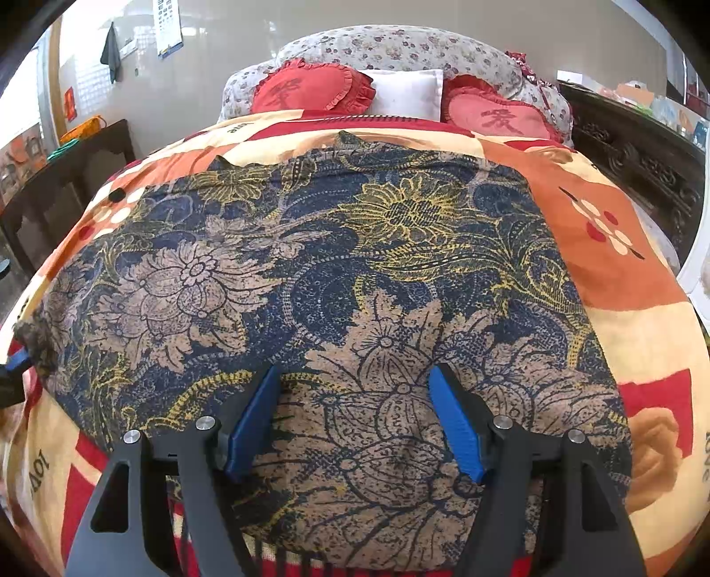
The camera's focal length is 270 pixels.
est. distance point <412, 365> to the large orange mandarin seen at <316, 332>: Can't see any large orange mandarin.
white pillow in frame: Yes.
